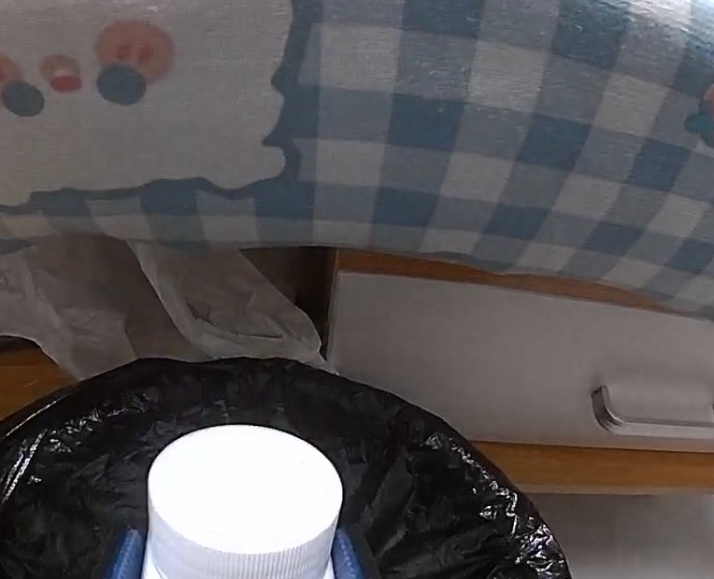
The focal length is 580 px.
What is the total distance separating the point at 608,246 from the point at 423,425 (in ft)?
0.417

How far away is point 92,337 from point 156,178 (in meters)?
0.179

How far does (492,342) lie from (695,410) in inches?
6.23

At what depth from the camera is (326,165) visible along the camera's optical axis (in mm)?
132

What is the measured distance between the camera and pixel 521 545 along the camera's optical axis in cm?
22.3

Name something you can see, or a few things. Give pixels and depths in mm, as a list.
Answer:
- bin (491,539): 232 mm
- blue checked cloth (415,164): 131 mm
- white pill bottle (243,539): 85 mm
- white drawer (658,407): 297 mm

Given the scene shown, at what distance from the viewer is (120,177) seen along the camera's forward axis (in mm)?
133

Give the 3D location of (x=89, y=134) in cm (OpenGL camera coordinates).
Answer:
(-5.9, 3.8, -12.0)

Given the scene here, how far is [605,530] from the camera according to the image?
494mm

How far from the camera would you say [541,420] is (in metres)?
0.321

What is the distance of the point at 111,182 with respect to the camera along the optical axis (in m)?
0.134

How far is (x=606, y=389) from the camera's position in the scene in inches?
11.45

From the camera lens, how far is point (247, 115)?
4.69 inches

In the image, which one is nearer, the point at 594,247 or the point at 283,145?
the point at 283,145

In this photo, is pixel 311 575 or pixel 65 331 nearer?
pixel 311 575

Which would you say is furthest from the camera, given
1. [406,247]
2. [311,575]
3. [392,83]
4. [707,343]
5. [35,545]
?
[707,343]

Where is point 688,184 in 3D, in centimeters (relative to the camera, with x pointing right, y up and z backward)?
(8.5, 3.0, -12.9)

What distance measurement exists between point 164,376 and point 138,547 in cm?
15.3
